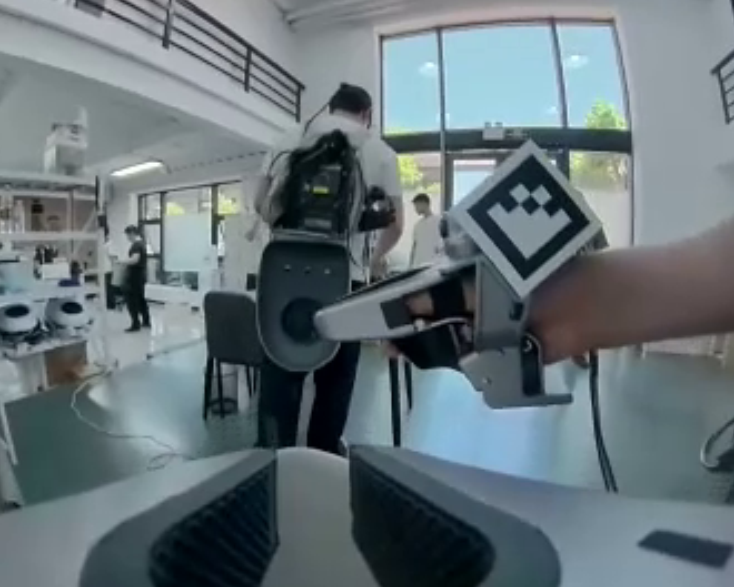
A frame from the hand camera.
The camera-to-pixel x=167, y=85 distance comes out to 2.3 m.
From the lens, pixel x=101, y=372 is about 2.2 m away.
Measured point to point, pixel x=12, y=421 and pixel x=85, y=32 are 2.7 m apart.
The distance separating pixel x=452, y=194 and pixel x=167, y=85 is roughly 3.6 m.
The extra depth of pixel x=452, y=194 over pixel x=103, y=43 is 2.8 m.
